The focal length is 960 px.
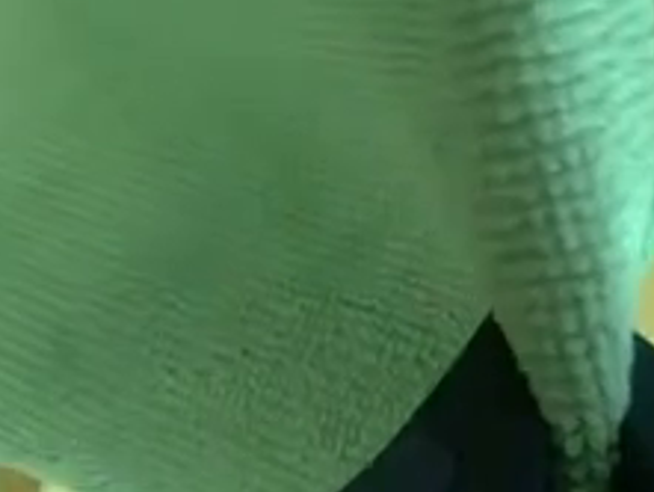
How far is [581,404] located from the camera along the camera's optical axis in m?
0.08

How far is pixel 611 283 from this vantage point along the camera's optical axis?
8.3 centimetres

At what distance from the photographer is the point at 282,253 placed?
156 mm

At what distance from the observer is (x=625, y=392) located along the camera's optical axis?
3.17 inches

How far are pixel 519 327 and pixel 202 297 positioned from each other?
3.36 inches

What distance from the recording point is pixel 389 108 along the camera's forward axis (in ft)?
0.47

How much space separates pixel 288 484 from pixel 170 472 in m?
0.02

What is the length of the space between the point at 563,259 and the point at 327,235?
0.07 meters

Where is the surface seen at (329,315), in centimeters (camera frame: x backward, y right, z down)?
(-14.9, 0.1, 1.0)

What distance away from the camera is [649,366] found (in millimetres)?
86

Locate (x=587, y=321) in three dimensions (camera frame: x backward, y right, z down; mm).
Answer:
(-83, 23, 7)

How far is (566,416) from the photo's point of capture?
0.08 metres

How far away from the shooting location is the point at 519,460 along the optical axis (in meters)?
0.07
